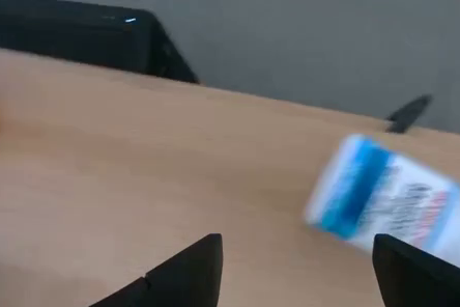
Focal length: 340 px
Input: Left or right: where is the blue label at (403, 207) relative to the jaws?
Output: right
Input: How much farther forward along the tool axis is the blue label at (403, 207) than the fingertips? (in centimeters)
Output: 4
